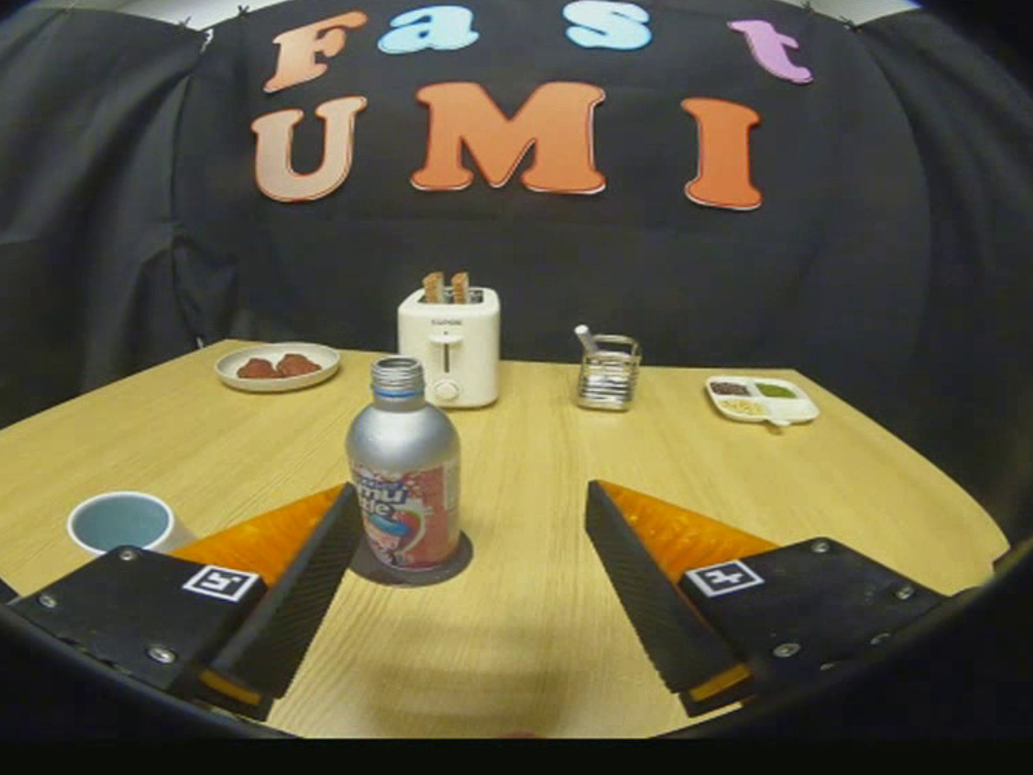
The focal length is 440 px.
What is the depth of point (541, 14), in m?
0.668
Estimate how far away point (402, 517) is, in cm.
25.8
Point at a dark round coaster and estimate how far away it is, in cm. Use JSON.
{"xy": [401, 578], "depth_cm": 27.7}
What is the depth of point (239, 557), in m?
0.089
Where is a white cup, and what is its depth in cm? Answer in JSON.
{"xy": [114, 520], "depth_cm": 17.6}
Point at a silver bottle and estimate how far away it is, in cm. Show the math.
Location: (401, 445)
Edge pixels: (350, 464), (459, 462)
Apparent size = sqrt((459 - 350)^2 + (464 - 462)^2) = 109 px
Real size: about 6.6 cm
Distance from the camera = focal length * real size / apparent size = 440 * 6.6 / 109 = 26.6 cm
